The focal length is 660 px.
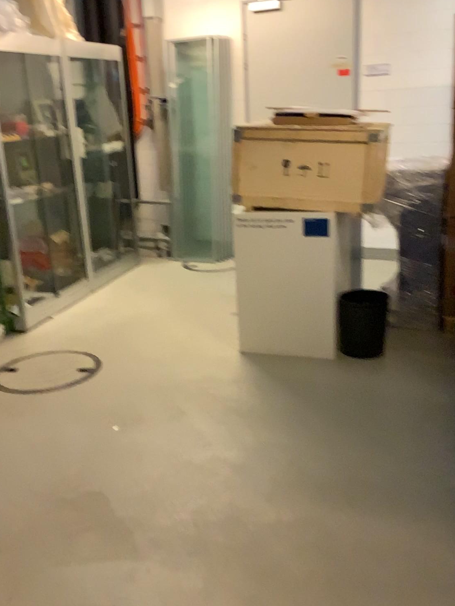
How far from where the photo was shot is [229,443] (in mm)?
3003

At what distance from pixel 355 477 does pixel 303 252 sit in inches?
59.8

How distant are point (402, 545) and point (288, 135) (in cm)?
226

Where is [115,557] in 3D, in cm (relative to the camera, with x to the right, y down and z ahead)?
(-39, 89, 229)

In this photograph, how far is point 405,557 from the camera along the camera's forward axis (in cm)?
222

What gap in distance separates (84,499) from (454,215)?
2.66 m

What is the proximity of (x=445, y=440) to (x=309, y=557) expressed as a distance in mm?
1023

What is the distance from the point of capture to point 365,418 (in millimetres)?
3183

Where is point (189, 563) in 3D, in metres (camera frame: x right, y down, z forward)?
(-0.13, 0.88, 2.23)

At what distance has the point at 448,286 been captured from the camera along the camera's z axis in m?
4.11

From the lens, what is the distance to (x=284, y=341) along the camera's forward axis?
3.97 m

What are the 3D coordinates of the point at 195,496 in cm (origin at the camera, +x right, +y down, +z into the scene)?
(-13, 77, 262)

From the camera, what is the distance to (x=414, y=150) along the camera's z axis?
409cm

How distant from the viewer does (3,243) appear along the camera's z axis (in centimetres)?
457

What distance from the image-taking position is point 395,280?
4.44 m

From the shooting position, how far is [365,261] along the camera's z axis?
4.57 meters

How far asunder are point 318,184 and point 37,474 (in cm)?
210

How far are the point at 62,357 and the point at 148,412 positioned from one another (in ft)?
3.32
